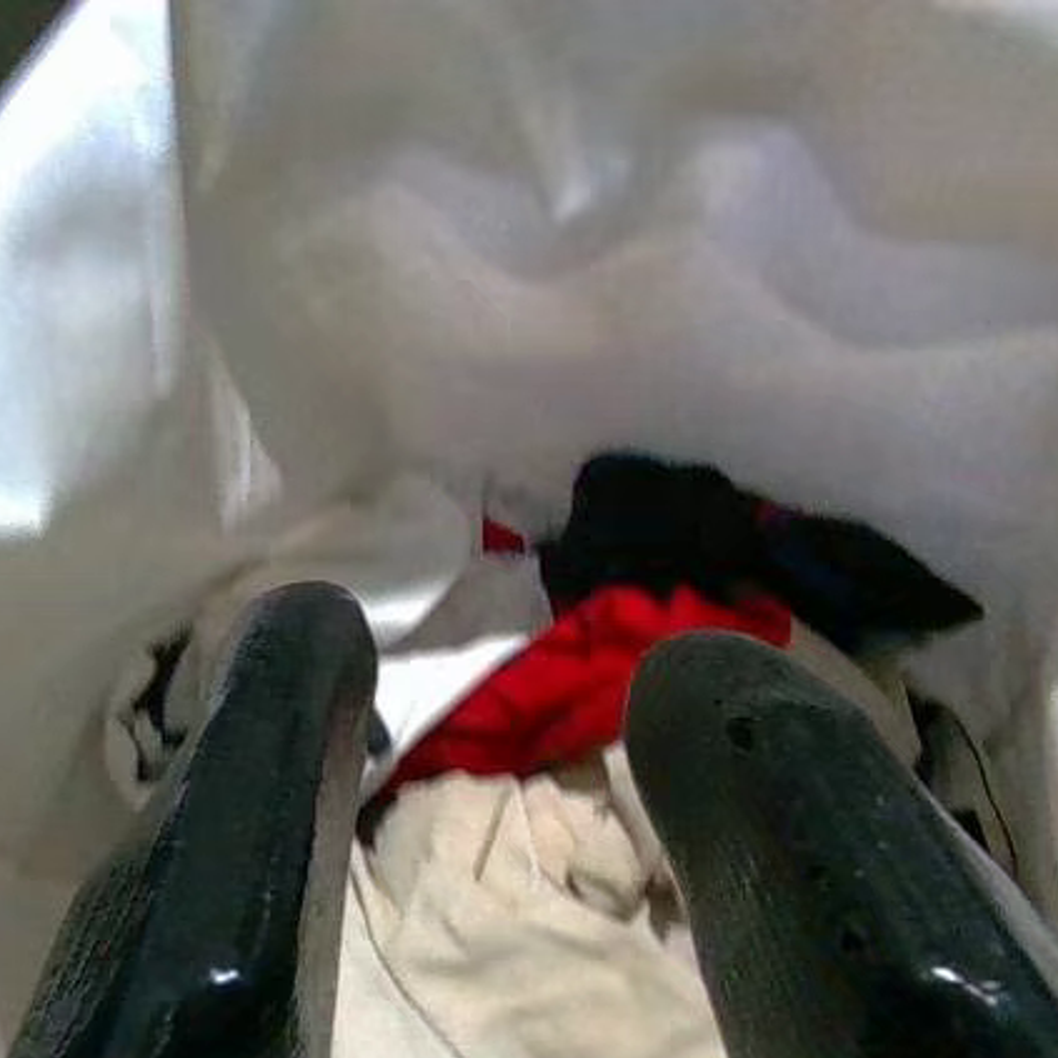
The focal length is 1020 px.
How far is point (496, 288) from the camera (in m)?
0.32
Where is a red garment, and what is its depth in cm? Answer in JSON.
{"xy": [549, 706], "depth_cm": 38.3}
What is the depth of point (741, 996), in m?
0.07
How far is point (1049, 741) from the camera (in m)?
0.27
